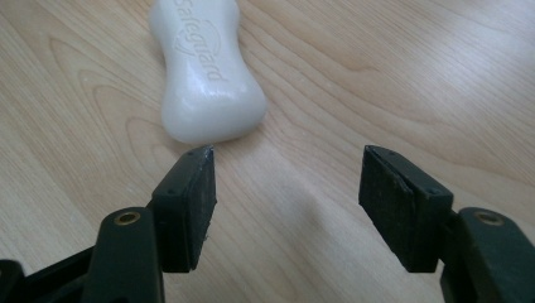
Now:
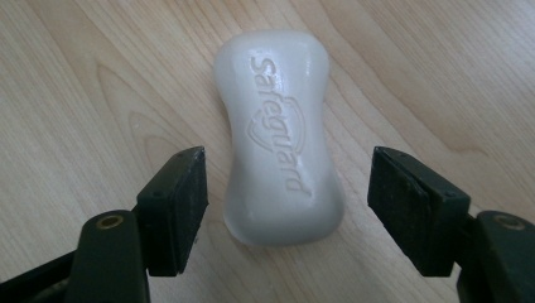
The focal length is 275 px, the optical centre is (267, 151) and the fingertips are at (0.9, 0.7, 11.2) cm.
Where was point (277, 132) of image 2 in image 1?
[197, 42]
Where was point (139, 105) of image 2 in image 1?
[87, 64]
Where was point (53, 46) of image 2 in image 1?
[9, 28]
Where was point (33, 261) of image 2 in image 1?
out of view
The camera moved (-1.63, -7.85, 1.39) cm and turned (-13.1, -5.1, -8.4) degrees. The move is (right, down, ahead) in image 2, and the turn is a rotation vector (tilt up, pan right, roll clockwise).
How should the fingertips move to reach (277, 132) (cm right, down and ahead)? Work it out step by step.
Same point in image 1: (197, 42)
Lens distortion: small
With the camera's turn undone = (197, 42) rotated by (13.1, 5.1, 8.4) degrees = (238, -45)
Parallax in y = -45 - 132 = -177 px
Pixels from centre = -45 - 151 = -196 px
Depth = (focal length × move down - pixels from centre × move ahead) / parallax = (275 × (-7.85) - (-196) × 1.39) / (-177) = (-2158.75 - (-272.44)) / (-177) = -1886.31 / (-177) = 10.7 cm
Right of the camera = (x - centre x) × depth / focal length = (277 - 267) × 10.7 / 275 = 0.4 cm
Down from the camera = (y - centre y) × depth / focal length = (132 - 151) × 10.7 / 275 = -0.7 cm
Offset = (right, down, depth) - fingertips = (0.4, -0.7, 10.7) - (0.9, 0.7, 11.2) = (-0.5, -1.4, -0.5) cm
Would the fingertips close on that exact spot? maybe
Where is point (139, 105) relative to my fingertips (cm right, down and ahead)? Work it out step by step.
Same point in image 1: (87, 64)
Lens distortion: small
With the camera's turn undone = (87, 64) rotated by (13.1, 5.1, 8.4) degrees = (122, -31)
Parallax in y = -31 - 105 = -136 px
Pixels from centre = -31 - 151 = -182 px
Depth = (focal length × move down - pixels from centre × move ahead) / parallax = (275 × (-7.85) - (-182) × 1.39) / (-136) = (-2158.75 - (-252.98)) / (-136) = -1905.77 / (-136) = 14.0 cm
Right of the camera = (x - centre x) × depth / focal length = (139 - 267) × 14.0 / 275 = -6.5 cm
Down from the camera = (y - centre y) × depth / focal length = (105 - 151) × 14.0 / 275 = -2.3 cm
Offset = (right, down, depth) - fingertips = (-6.5, -2.3, 14.0) - (0.9, 0.7, 11.2) = (-7.4, -3.0, 2.8) cm
Would the fingertips close on that exact spot? no
